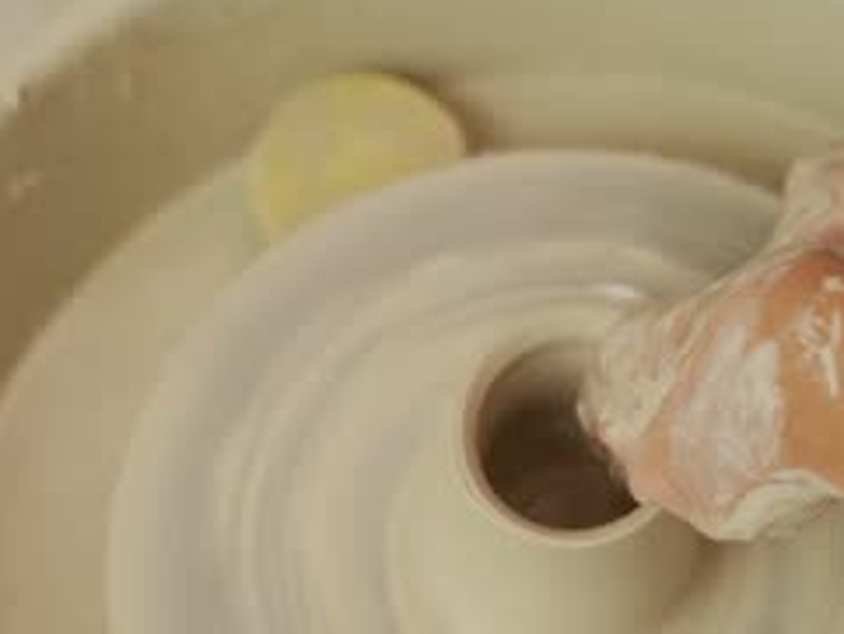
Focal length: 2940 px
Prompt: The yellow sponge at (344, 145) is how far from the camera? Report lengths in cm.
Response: approx. 101.5 cm

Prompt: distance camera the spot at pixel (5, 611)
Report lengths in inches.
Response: approx. 37.8 in

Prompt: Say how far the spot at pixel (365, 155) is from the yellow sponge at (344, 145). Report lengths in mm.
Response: approx. 9 mm

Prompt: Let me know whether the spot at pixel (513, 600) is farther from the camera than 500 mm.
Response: yes

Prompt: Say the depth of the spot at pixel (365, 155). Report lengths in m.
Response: approx. 1.012 m

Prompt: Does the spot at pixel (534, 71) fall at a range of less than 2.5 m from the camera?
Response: yes

